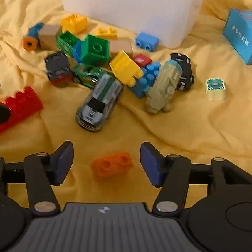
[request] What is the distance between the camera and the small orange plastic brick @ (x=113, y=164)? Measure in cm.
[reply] 16.8 cm
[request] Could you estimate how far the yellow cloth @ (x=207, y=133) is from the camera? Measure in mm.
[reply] 198 mm
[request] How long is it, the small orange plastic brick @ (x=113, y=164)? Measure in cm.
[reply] 3.5 cm
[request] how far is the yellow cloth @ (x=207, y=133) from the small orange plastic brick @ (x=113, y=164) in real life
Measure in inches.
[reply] 4.2 in
